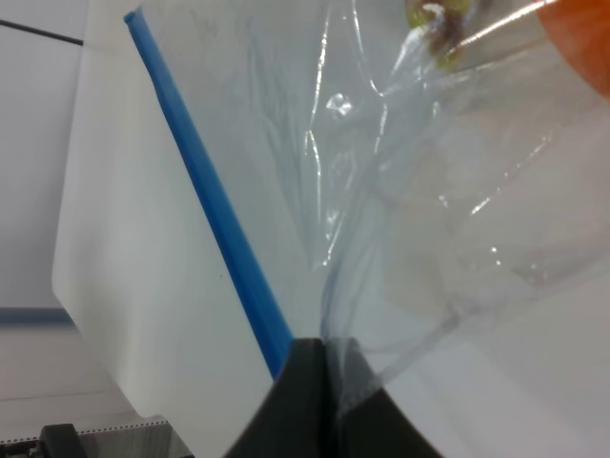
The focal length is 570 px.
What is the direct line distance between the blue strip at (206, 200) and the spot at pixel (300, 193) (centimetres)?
I'd say 11.8 centimetres.
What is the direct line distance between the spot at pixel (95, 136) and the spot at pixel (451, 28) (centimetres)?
I'd say 50.7 centimetres.
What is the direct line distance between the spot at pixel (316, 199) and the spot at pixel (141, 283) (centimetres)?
I'd say 26.2 centimetres.
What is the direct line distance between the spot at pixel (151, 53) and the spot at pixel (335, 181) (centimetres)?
I'd say 31.1 centimetres.
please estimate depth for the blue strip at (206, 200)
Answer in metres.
The blue strip at (206, 200) sits about 0.433 metres away.
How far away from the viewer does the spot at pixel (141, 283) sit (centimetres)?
Approximately 52.7 centimetres.
